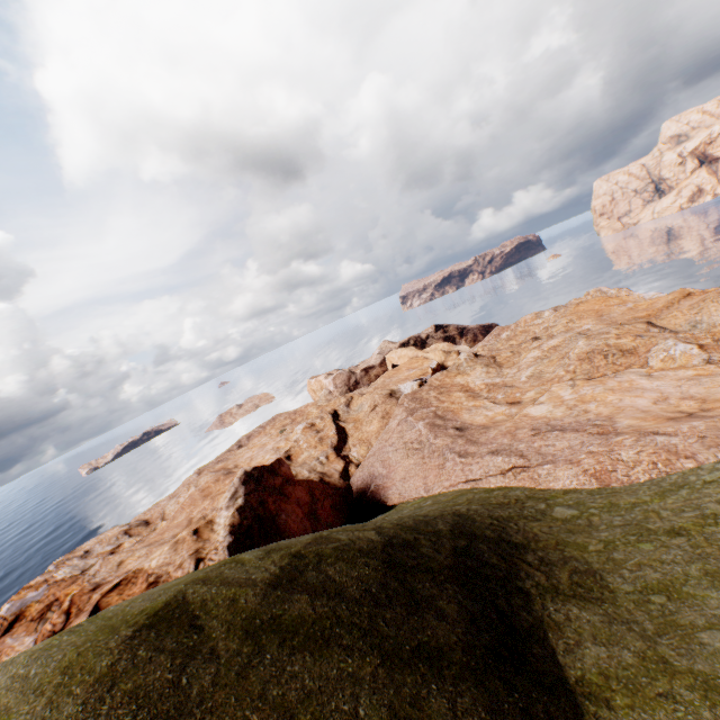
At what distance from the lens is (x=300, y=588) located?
31.2 ft

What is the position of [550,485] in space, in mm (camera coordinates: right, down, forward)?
(11289, 7426, 21312)

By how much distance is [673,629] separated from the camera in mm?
9250

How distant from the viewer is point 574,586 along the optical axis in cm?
1125

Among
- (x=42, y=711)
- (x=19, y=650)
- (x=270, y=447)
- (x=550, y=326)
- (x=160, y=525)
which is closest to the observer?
(x=42, y=711)

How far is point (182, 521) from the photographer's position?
28.8 m

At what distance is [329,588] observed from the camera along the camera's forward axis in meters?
9.69

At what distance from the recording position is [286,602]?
8.98 metres

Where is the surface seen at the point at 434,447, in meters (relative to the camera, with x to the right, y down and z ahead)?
(6.62, 7.72, 31.88)

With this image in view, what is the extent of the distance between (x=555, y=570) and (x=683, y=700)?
4582mm

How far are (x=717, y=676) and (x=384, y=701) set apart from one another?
24.2 ft

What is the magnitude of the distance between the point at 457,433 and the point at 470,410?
207 inches

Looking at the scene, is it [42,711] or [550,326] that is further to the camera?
[550,326]

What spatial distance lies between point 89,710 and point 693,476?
903 inches

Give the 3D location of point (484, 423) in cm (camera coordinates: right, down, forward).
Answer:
(1134, 580, 3284)

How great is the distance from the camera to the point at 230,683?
7.04 metres

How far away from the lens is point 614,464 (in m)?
19.7

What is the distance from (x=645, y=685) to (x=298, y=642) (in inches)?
302

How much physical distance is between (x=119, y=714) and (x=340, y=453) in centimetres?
3807

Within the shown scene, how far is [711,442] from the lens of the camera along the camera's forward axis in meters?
18.0

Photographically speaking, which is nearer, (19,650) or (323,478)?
(19,650)

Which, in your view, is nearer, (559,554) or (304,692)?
(304,692)

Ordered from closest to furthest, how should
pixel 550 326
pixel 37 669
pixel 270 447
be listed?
pixel 37 669 < pixel 550 326 < pixel 270 447
